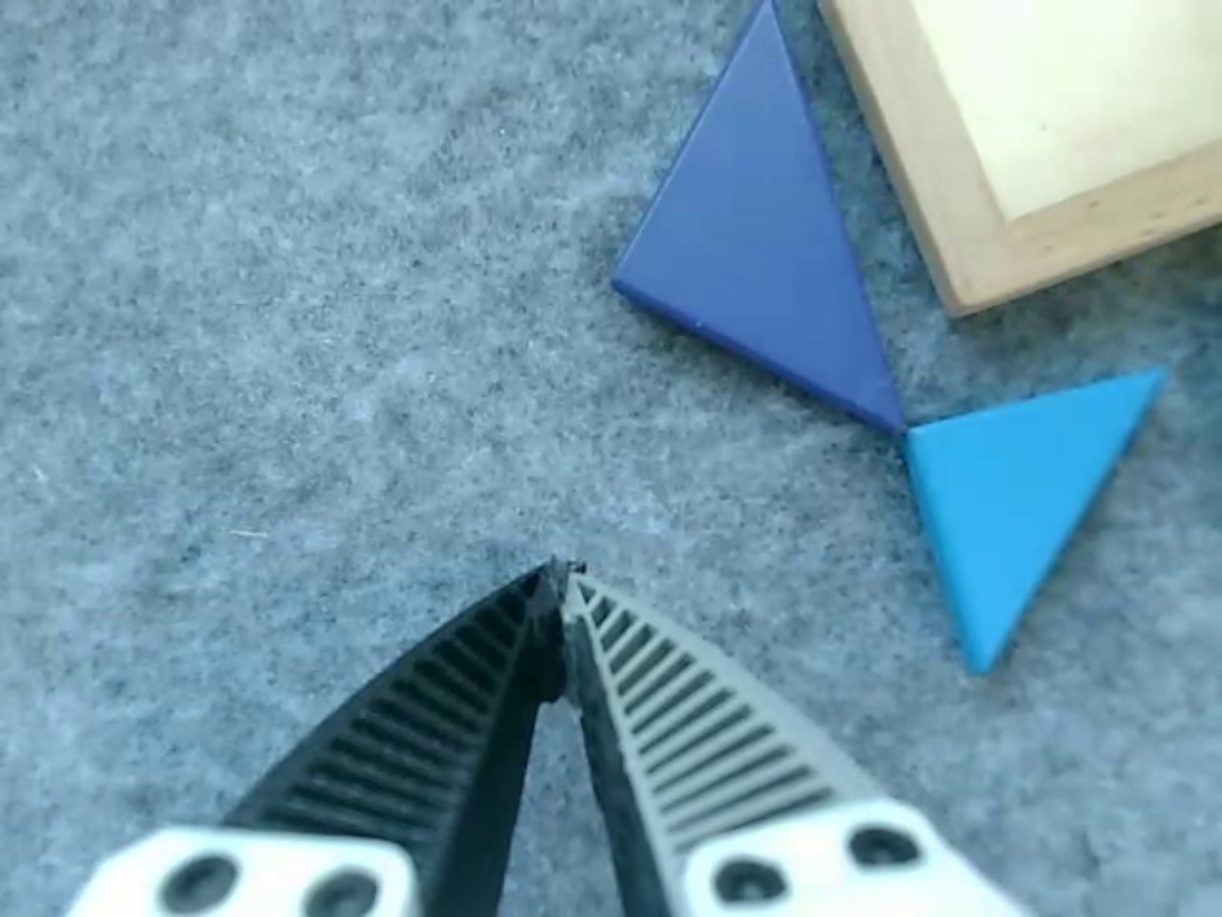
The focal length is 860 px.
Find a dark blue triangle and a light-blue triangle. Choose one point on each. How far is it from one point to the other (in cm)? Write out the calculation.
Dark blue triangle: at (739, 253), depth ≈ 12.2 cm
Light-blue triangle: at (1007, 478), depth ≈ 11.4 cm
Difference across the image ≈ 4.7 cm
Depth difference = 12.2 - 11.4 = 0.8 cm
Distance = √(difference across the image² + depth difference²) = √(4.7² + 0.8²) = 4.8 cm
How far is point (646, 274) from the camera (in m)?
0.124
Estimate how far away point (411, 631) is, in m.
0.137
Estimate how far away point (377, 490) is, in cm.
13.9
